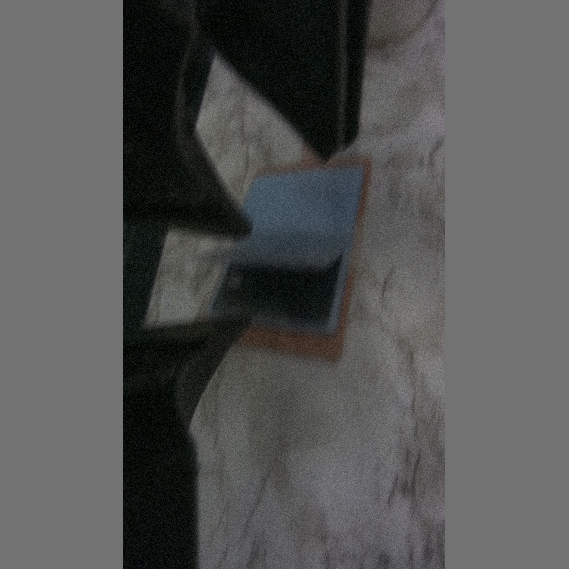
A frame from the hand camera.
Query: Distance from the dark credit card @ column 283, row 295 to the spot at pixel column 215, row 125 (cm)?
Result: 24.9
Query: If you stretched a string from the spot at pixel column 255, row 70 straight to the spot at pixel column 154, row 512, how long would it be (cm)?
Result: 16.4
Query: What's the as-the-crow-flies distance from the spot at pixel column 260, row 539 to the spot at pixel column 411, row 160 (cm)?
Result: 26.0
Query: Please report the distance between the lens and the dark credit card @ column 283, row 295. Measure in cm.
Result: 20.3
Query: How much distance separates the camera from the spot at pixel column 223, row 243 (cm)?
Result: 24.8
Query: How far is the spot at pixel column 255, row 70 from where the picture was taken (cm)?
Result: 13.6
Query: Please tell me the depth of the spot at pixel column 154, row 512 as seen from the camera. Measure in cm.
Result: 3.0
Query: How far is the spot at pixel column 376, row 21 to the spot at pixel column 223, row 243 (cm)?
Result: 30.4
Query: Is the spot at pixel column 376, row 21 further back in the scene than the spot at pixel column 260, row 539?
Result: yes
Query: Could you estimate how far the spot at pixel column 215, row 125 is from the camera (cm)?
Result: 33.7
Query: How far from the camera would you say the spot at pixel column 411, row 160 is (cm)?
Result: 21.9
